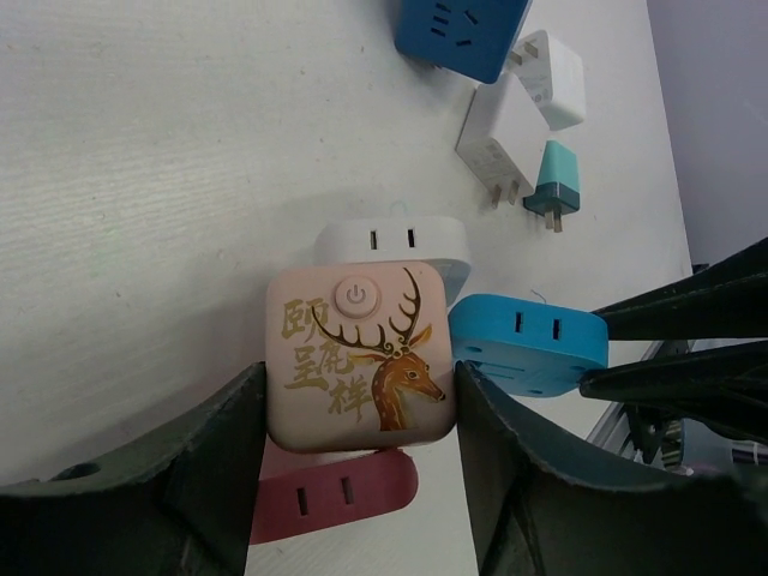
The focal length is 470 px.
Left or right of the gripper: the white adapter @ (433, 240)?
=> right
How far is the blue square plug @ (468, 36) laterally from where the fingertips are? Give it in centimetres. Just the number. Positive means right.
=> +4.7
Is the teal plug @ (556, 198) on the gripper's right or left side?
=> right
What about the pink socket block @ (361, 365), within 3 centimetres of the jaw tips? Answer yes or no.
=> yes
What's the along-axis gap between the gripper tips and the white adapter @ (433, 240)? Give it in centimetres. Just the number.
=> 3.8
By how much should the gripper move forward to bring its tips level with the teal plug @ (556, 198)? Give it in centimetres. Just the number.
=> 18.1
